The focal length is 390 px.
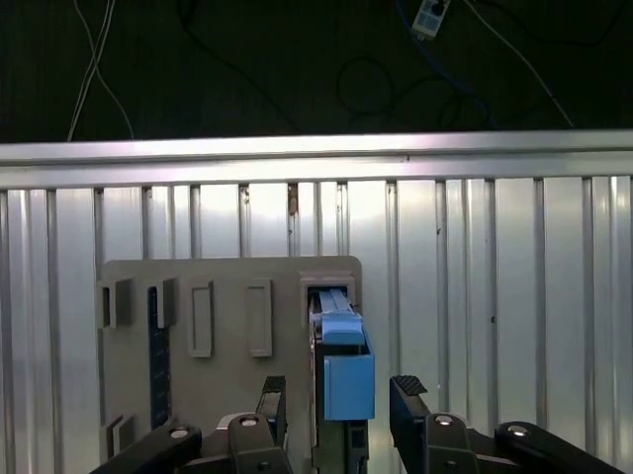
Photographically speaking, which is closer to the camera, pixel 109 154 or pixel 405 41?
pixel 109 154

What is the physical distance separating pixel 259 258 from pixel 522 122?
1.11 m

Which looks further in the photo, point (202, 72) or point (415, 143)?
point (202, 72)

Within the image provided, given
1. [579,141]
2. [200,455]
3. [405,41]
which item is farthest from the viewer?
[405,41]

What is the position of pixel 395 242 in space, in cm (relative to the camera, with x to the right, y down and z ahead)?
(6.5, 0.1, 31.4)

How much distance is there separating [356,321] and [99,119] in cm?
124.8

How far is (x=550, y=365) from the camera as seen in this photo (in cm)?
31.0

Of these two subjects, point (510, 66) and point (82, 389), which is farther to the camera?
point (510, 66)

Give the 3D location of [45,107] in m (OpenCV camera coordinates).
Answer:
(-0.796, -0.397, 1.148)

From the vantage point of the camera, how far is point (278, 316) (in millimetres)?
303

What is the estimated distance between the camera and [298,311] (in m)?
0.30

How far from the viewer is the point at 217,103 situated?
114.4cm

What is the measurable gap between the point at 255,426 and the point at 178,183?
24.8cm

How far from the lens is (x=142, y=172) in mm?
316

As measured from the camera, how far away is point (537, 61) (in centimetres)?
112.7

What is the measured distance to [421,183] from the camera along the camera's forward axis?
12.29 inches

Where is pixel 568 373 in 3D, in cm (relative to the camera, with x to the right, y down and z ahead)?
(20.3, 10.6, 31.0)

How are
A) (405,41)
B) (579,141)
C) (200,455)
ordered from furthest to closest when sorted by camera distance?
(405,41)
(579,141)
(200,455)

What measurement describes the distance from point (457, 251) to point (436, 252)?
0.054ft

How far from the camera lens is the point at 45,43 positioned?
3.762 ft

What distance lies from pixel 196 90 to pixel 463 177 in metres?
1.03

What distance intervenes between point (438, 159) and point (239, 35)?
103.2cm

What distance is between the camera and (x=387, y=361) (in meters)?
0.31
